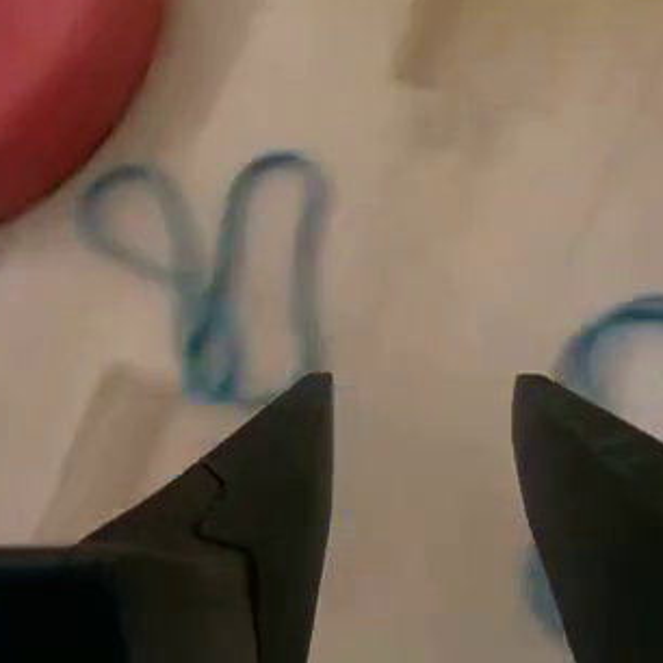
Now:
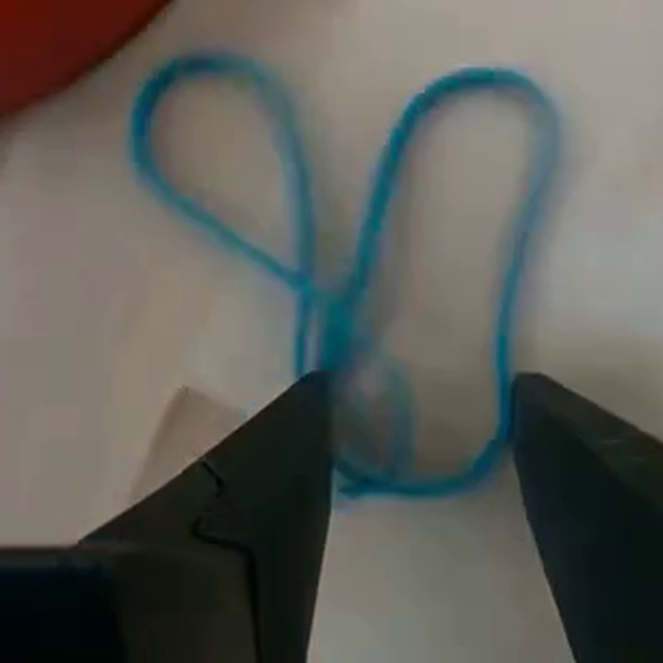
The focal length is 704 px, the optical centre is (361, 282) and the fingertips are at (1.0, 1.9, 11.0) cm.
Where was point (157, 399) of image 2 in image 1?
[95, 373]
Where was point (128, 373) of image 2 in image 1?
[78, 359]
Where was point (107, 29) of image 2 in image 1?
[64, 155]
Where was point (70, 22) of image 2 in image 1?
[42, 152]
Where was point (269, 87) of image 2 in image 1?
[159, 180]
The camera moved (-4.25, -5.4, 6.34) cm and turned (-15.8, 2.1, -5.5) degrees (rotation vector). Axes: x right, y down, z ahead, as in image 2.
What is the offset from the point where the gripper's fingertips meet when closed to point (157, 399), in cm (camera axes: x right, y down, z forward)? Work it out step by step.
Same point in image 1: (95, 373)
Lens distortion: small
Without the rotation = (95, 373) rotated by (15.8, -2.1, 5.5) degrees = (65, 150)
Shift in y = 150 - 399 = -249 px
Pixels from centre = 150 - 282 = -132 px
Depth = (focal length × move down - pixels from centre × move ahead) / shift = (704 × (-5.4) - (-132) × 6.34) / (-249) = (-3801.6 - (-836.88)) / (-249) = -2964.72 / (-249) = 11.9 cm
Right of the camera = (x - centre x) × depth / focal length = (157 - 361) × 11.9 / 704 = -3.4 cm
Down from the camera = (y - centre y) × depth / focal length = (399 - 282) × 11.9 / 704 = 2.0 cm
Offset = (right, down, depth) - fingertips = (-3.4, 2.0, 11.9) - (1.0, 1.9, 11.0) = (-4.4, 0.1, 0.9) cm
If I closed now, would that point be between the fingertips? maybe
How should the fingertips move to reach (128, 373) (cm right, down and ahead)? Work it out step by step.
Same point in image 1: (78, 359)
Lens distortion: small
Without the rotation = (78, 359) rotated by (15.8, -2.1, 5.5) degrees = (47, 134)
Shift in y = 134 - 373 = -239 px
Pixels from centre = 134 - 282 = -148 px
Depth = (focal length × move down - pixels from centre × move ahead) / shift = (704 × (-5.4) - (-148) × 6.34) / (-239) = (-3801.6 - (-938.32)) / (-239) = -2863.28 / (-239) = 12.0 cm
Right of the camera = (x - centre x) × depth / focal length = (128 - 361) × 12.0 / 704 = -4.0 cm
Down from the camera = (y - centre y) × depth / focal length = (373 - 282) × 12.0 / 704 = 1.6 cm
Offset = (right, down, depth) - fingertips = (-4.0, 1.6, 12.0) - (1.0, 1.9, 11.0) = (-5.0, -0.3, 1.0) cm
If I closed now, would that point be between the fingertips? maybe
